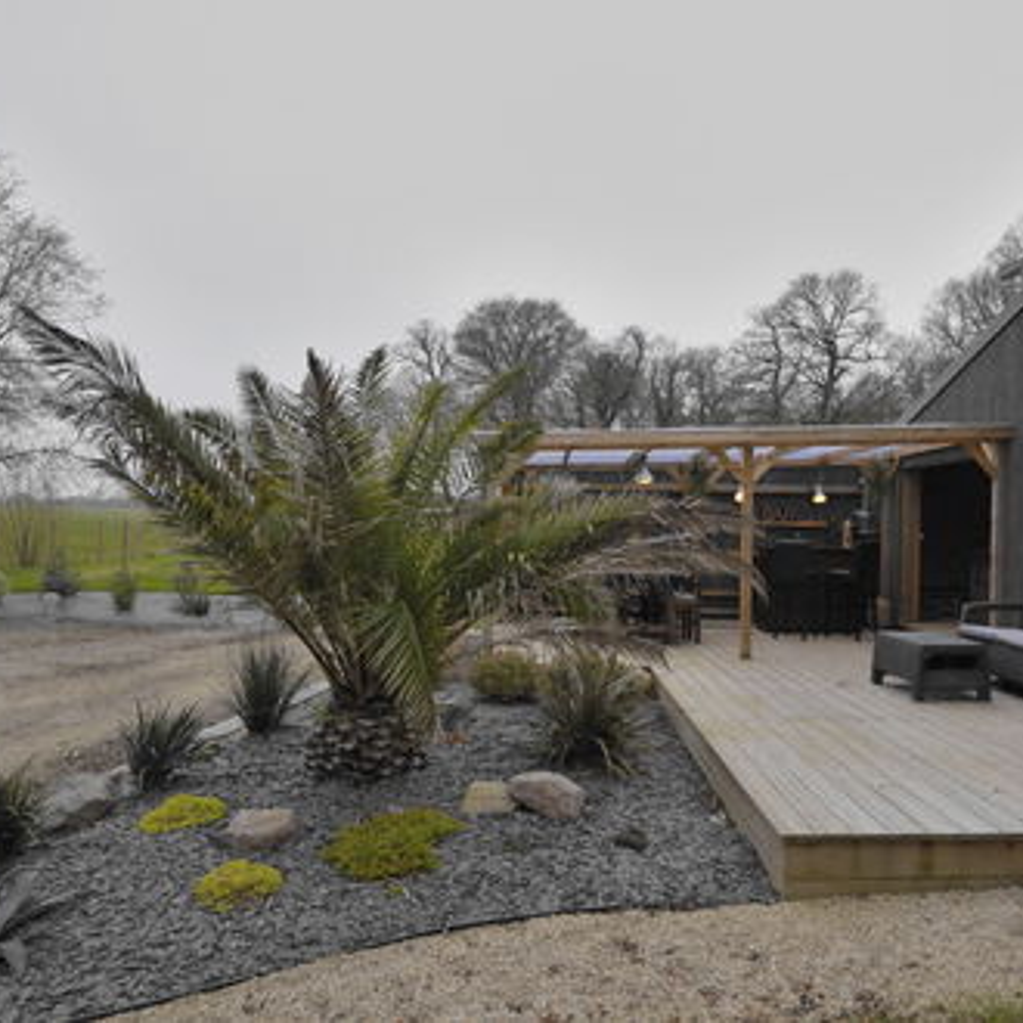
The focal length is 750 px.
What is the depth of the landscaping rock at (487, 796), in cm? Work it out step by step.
Edges: (459, 807), (516, 805)
Real size ≈ 26.5 cm
Size in the image = √((516 - 459)² + (807 - 805)²) = 57 px
Distance from the camera = focal length × real size / size in the image = 750 × 26.5 / 57 = 348.7 cm
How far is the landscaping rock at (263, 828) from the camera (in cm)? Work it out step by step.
Edges: (219, 832), (298, 829)
Real size ≈ 32.8 cm
Size in the image = √((298 - 219)² + (832 - 829)²) = 79 px
Distance from the camera = focal length × real size / size in the image = 750 × 32.8 / 79 = 311.4 cm
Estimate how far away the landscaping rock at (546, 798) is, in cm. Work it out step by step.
Edges: (507, 782), (585, 805)
Real size ≈ 37.1 cm
Size in the image = √((585 - 507)² + (805 - 782)²) = 81 px
Distance from the camera = focal length × real size / size in the image = 750 × 37.1 / 81 = 343.5 cm
